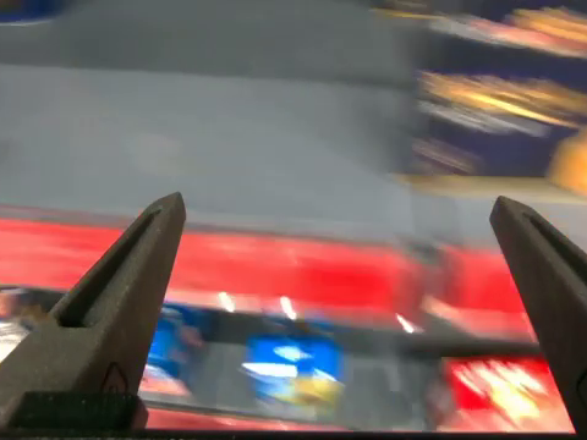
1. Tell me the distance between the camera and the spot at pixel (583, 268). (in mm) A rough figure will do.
87
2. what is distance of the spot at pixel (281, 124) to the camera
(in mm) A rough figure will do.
268
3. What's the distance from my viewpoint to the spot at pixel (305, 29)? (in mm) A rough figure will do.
349
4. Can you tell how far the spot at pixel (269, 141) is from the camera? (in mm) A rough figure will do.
257
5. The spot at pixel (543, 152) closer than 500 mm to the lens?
Yes.
